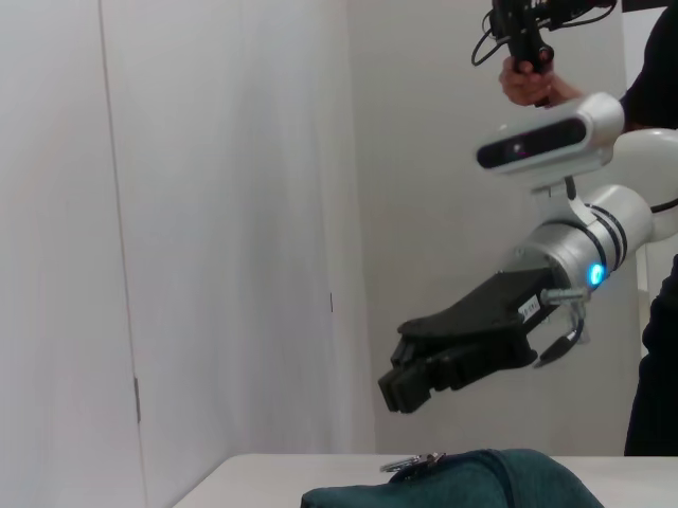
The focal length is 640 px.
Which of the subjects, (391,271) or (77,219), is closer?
(77,219)

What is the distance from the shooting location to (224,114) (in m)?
0.85

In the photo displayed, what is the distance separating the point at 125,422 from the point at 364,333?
1.09 metres

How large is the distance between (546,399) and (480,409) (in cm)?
16.1

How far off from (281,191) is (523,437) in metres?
0.97

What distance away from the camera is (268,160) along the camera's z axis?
3.309 ft

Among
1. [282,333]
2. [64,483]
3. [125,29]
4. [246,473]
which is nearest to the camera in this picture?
[64,483]

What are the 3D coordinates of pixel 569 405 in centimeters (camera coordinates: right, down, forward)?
(58.1, 36.5, 159.2)

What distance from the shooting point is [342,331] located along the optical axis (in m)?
1.41

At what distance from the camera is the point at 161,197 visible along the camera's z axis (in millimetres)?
680

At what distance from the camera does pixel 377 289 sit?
1.69 meters

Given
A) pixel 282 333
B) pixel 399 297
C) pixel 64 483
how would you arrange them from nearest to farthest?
pixel 64 483 → pixel 282 333 → pixel 399 297

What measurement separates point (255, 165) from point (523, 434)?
3.498 feet

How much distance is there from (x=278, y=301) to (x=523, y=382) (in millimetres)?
860

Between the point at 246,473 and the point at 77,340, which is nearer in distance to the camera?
the point at 77,340

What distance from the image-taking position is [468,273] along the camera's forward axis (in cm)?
162.4

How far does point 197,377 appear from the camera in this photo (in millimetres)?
739

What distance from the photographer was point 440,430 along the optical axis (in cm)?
167.4

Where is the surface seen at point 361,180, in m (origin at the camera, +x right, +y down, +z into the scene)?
(0.078, -0.201, 1.681)

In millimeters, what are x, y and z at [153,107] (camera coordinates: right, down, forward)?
(-186, -156, 676)

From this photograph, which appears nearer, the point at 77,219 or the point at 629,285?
the point at 77,219

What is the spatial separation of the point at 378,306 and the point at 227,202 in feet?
2.96

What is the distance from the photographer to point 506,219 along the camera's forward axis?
1.59m
